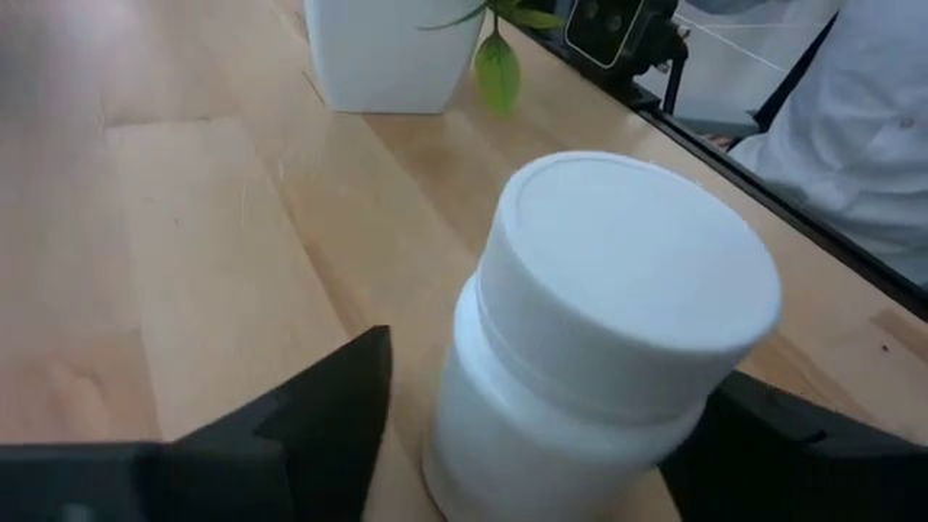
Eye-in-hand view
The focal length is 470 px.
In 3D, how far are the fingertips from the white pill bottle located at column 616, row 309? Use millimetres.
It's 64 millimetres.

